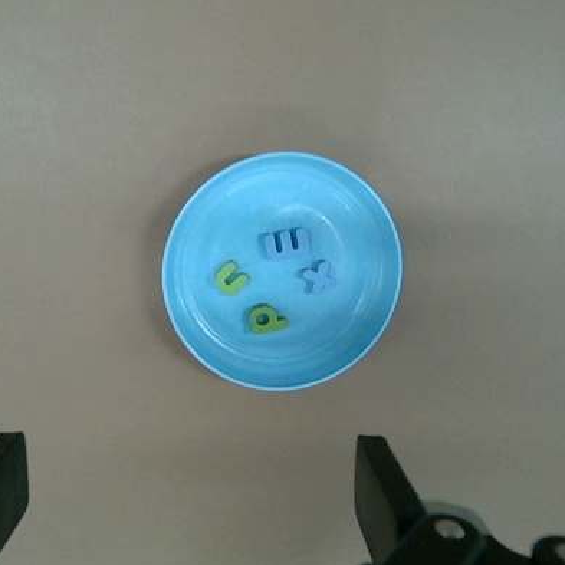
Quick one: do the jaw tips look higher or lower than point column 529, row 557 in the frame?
higher
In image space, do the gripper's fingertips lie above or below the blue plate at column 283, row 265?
below
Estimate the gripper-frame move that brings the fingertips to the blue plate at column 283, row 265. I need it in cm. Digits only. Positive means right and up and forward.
(6.0, 2.7, 32.0)
